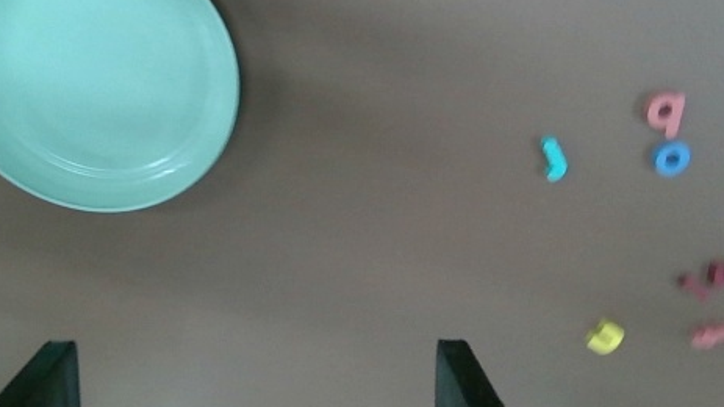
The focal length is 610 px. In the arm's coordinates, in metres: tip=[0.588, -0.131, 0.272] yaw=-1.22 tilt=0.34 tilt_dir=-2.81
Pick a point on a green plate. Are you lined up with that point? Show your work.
Green plate: at (85, 61)
Spot straight below the gripper: (282, 48)
Error right in the picture ≈ -0.135 m
Error up in the picture ≈ -0.005 m
Picture right, in the arm's axes = (cos(yaw), sin(yaw)) = (cos(-1.22), sin(-1.22)) = (0.344, -0.939)
Picture up, in the arm's axes = (-sin(yaw), cos(yaw)) = (0.939, 0.344)
Move = error right × picture right + error up × picture up = -0.135 × (0.344, -0.939) + (-0.005) × (0.939, 0.344) = (-0.051, 0.125) m
Goal = tip + move = (0.588, -0.131) + (-0.051, 0.125) = (0.537, -0.006) m
Length of the move = √((-0.051)² + 0.125²) = 0.135 m
Lined up (within 0.02 m)? 0.135 ≥ 0.02, so no
